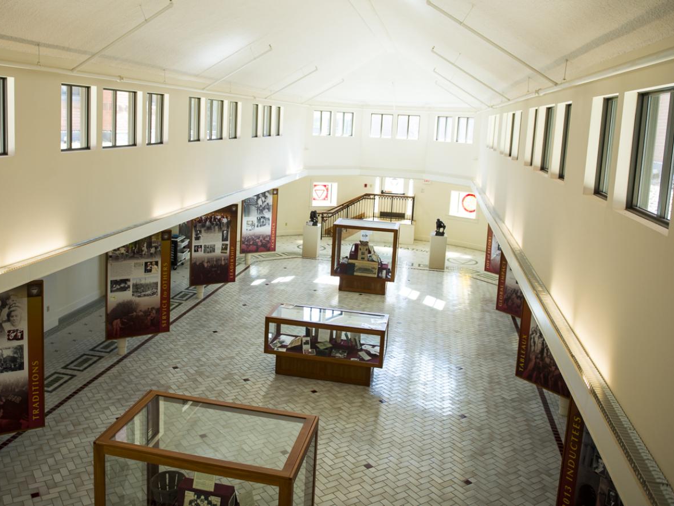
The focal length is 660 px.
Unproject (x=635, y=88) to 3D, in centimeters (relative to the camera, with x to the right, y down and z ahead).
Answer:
(274, -151, 622)

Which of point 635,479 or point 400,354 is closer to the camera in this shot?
point 635,479

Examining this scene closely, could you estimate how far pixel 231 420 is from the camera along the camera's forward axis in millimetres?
8139

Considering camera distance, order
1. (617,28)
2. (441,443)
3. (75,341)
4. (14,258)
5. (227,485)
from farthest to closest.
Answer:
(75,341)
(441,443)
(14,258)
(227,485)
(617,28)

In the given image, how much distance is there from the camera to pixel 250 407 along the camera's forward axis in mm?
8471

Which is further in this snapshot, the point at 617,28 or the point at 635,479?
the point at 617,28

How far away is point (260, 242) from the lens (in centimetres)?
2341

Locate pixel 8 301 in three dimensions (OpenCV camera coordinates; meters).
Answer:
(-4.91, 0.73, 9.60)

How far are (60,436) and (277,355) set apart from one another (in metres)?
4.90

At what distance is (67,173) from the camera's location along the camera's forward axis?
35.5ft

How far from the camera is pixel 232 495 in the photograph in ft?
23.4

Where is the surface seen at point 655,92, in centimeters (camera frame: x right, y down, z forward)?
(286, -144, 609)

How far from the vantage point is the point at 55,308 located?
1625 centimetres

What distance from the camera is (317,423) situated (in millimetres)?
8109

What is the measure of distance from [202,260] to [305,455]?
1203 centimetres

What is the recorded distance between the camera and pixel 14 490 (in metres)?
9.22

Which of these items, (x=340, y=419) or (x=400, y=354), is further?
(x=400, y=354)

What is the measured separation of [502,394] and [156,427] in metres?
8.36

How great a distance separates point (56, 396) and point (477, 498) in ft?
26.0

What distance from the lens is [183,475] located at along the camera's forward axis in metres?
7.17

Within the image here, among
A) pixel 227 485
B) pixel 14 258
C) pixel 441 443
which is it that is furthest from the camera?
pixel 441 443

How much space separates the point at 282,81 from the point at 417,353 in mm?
10225

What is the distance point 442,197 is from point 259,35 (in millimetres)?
17715
